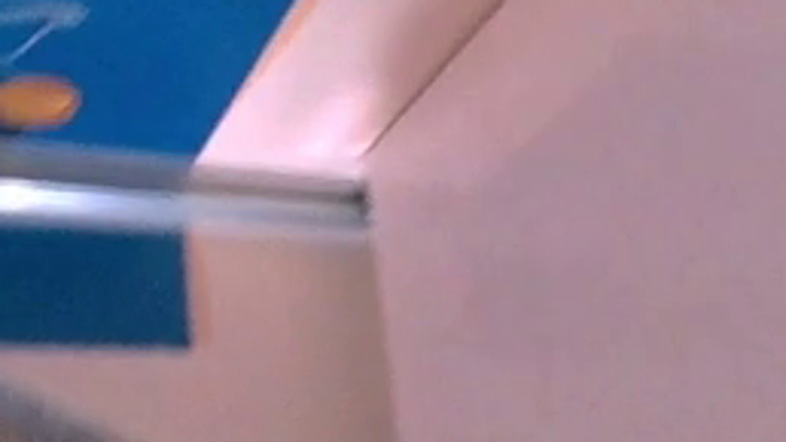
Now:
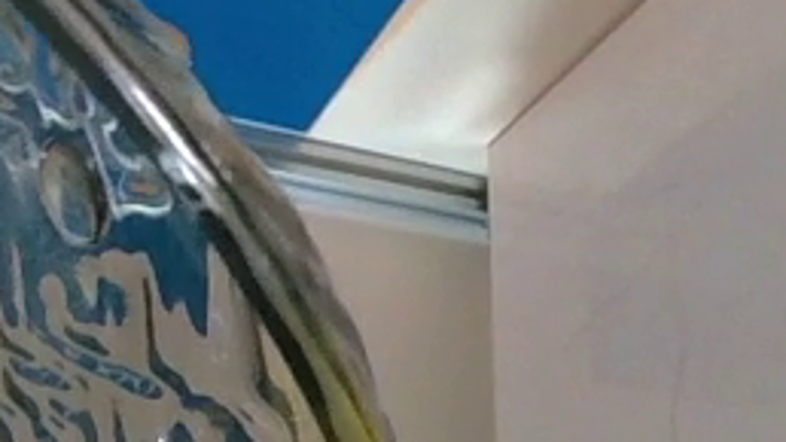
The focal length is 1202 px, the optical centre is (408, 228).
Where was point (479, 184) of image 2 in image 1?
[359, 190]
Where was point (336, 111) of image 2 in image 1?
[221, 138]
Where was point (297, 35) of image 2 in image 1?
[175, 78]
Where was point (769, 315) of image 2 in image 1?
[609, 300]
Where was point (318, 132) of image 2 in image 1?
[206, 158]
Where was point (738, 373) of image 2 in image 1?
[590, 351]
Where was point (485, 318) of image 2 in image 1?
[379, 310]
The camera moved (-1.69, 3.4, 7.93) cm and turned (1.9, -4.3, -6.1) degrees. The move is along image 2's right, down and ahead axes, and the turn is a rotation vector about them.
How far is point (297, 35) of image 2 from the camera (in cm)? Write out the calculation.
In image 1: (175, 78)
Lens distortion: small
Corrected for the turn = (175, 78) rotated by (-1.9, 4.3, 6.1) degrees = (283, 101)
Disparity in y = 101 - 35 = 66 px
Pixels from centre = 101 - 228 = -127 px
Depth = (focal length · move down - pixels from centre · move ahead) / disparity = (1202 · 3.4 - (-127) · 7.93) / 66 = (4086.8 - (-1007.11)) / 66 = 5093.91 / 66 = 77.2 cm
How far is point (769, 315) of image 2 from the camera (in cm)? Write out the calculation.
In image 1: (609, 300)
Lens distortion: small
Corrected for the turn = (609, 300) rotated by (-1.9, 4.3, 6.1) degrees = (692, 368)
Disparity in x = 692 - 769 = -77 px
Pixels from centre = 692 - 408 = 284 px
Depth = (focal length · move right - pixels from centre · move ahead) / disparity = (1202 · (-1.69) - 284 · 7.93) / (-77) = (-2031.38 - 2252.12) / (-77) = -4283.5 / (-77) = 55.6 cm
